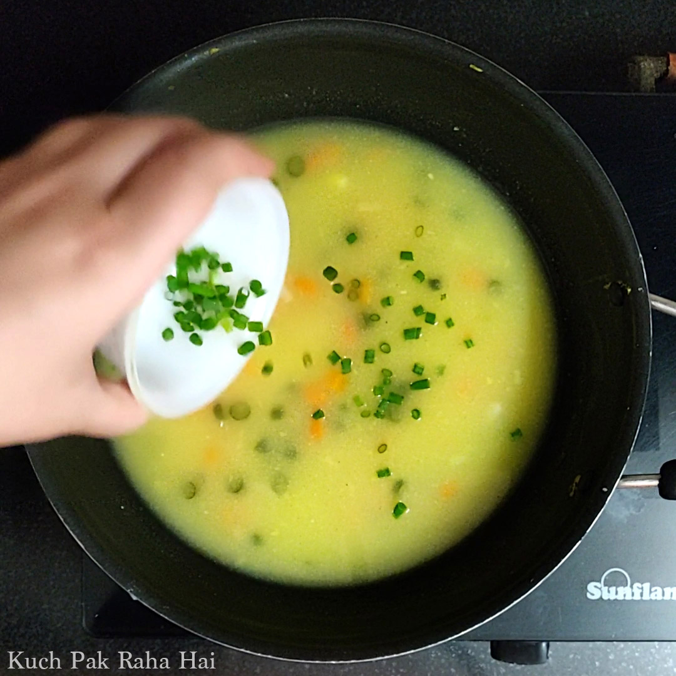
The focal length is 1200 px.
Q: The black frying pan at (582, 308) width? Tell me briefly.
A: Roughly 24.3 cm.
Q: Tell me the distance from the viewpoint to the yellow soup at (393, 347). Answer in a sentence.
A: It's about 49.5 cm away.
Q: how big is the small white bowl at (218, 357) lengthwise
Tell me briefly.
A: Maybe 9.3 cm.
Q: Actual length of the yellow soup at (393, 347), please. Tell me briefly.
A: Estimated 18.9 cm.
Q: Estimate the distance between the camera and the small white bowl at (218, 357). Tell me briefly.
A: 44.7 cm or so.
